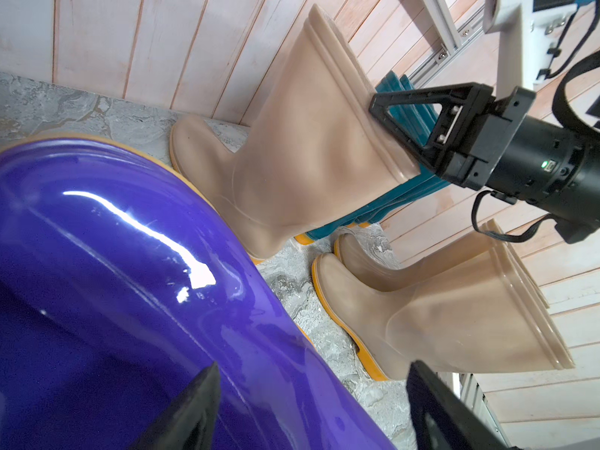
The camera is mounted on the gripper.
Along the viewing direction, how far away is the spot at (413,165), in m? 0.217 m or so.
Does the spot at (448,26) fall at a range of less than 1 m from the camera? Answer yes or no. Yes.
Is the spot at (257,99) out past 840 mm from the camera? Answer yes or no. No.
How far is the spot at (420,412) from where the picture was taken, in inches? It's 3.2 in away.
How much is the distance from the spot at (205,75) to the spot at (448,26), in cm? About 51.3 cm, straight-line.
